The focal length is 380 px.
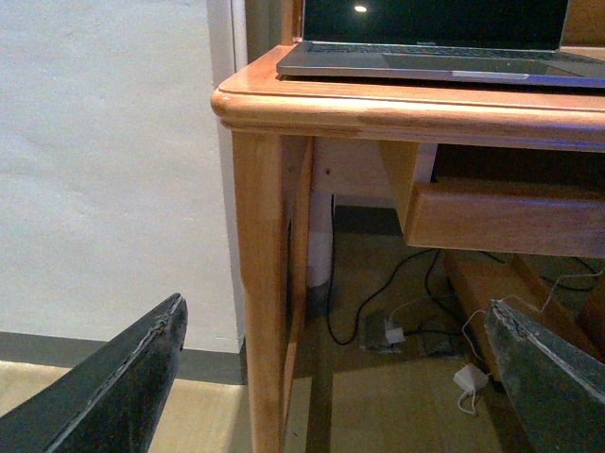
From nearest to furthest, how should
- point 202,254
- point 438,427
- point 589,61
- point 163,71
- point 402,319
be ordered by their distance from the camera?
point 589,61 < point 163,71 < point 202,254 < point 438,427 < point 402,319

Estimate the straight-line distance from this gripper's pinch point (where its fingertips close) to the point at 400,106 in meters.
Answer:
0.184

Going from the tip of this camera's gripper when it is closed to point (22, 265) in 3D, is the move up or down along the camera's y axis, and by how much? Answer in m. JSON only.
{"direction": "down", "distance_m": 0.048}

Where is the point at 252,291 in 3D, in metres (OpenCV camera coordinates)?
(-0.045, 0.055, 0.349)

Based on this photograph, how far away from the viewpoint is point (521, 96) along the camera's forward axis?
0.858 feet

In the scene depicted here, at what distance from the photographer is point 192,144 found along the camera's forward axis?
597 mm

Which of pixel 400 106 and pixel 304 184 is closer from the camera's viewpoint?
pixel 400 106

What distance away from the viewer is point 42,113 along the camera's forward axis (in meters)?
0.588

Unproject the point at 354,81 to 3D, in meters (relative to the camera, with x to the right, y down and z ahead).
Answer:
(0.040, -0.116, 0.289)

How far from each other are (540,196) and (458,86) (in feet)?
0.327

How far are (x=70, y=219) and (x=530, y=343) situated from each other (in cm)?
77.7

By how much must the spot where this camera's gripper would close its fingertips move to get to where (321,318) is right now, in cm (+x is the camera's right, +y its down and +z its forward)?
(4.9, 23.5, 101.2)

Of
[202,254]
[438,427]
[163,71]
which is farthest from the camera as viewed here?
[438,427]

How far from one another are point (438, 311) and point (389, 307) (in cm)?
14.9

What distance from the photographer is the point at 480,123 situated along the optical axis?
239 millimetres

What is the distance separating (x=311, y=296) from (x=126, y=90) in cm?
68.7

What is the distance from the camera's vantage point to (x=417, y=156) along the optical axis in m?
0.276

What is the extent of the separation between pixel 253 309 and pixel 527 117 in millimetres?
270

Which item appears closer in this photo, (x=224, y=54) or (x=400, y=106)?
(x=400, y=106)

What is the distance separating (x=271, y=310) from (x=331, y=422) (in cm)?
61.6

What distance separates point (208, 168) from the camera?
0.617m

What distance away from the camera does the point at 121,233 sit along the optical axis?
701 millimetres

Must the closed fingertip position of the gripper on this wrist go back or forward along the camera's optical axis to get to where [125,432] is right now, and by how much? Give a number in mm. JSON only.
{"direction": "back", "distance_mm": 28}

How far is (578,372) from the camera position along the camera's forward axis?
0.239ft

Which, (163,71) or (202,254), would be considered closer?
(163,71)

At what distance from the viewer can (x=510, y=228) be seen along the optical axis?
26.8cm

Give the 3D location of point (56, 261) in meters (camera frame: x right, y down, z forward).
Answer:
(-0.494, 0.060, 0.751)
